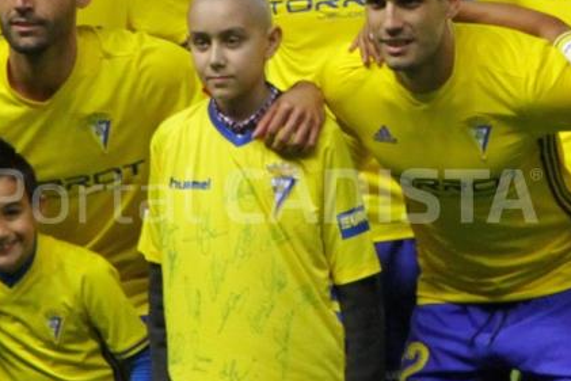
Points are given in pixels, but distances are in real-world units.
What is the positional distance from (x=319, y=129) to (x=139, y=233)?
6.94ft

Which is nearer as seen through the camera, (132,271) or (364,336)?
(364,336)

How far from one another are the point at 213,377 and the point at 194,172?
644 millimetres

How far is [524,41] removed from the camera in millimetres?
14176

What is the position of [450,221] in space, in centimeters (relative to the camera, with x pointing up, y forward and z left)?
(-10, 1455, -55)

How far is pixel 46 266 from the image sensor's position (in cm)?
1461

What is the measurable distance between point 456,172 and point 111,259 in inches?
60.7

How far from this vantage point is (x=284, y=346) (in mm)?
13101

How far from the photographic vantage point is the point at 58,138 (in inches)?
584

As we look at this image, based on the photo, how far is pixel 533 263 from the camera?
14.6 m

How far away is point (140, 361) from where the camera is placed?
47.7 feet

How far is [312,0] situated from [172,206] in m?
2.92

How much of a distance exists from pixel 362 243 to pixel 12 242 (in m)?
1.73

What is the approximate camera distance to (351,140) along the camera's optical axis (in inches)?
579

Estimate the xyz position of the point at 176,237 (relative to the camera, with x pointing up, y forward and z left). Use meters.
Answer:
(-0.14, 13.34, 0.33)

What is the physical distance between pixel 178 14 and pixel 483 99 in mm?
2575

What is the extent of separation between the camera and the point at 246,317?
43.0 feet

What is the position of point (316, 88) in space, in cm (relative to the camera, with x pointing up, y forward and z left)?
(32, 1375, -10)

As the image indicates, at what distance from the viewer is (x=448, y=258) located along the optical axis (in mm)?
14737
